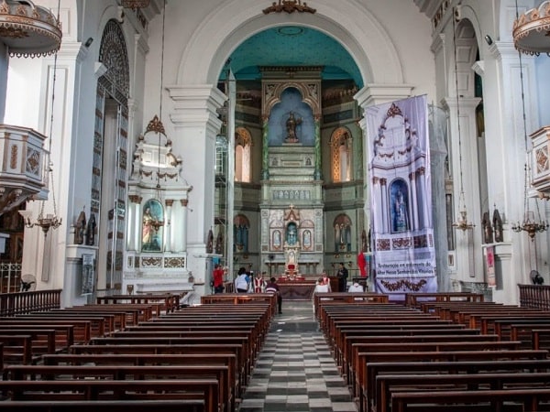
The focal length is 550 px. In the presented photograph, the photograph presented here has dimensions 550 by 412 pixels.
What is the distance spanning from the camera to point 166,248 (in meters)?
14.7

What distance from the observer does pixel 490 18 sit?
11081 mm

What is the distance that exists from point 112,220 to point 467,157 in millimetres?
8887

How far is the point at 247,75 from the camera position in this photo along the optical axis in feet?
82.5

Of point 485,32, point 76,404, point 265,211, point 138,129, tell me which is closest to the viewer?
point 76,404

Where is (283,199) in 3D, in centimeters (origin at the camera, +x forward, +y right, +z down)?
(2423, 39, -30)

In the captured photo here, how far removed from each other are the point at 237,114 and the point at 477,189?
1354 cm

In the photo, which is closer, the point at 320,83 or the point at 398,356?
the point at 398,356

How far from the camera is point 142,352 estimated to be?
3.82 meters

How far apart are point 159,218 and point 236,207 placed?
9407 mm

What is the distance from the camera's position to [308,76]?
2425 cm

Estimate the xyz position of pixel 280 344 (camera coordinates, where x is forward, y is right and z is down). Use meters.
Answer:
(8.00, 0.09, 2.02)

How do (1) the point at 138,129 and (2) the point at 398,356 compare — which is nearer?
(2) the point at 398,356

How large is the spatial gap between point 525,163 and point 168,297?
7.09 meters

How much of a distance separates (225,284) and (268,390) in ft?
38.0

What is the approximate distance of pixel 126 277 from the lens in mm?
13760

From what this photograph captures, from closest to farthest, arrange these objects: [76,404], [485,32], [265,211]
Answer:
[76,404] → [485,32] → [265,211]

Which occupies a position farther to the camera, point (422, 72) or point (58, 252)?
point (422, 72)

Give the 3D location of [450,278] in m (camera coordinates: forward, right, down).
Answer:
(13.71, 4.42, 1.83)

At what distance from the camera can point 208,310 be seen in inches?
302

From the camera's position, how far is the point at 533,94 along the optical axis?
10.5 m

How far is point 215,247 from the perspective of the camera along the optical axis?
686 inches

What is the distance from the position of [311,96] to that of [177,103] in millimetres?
9787
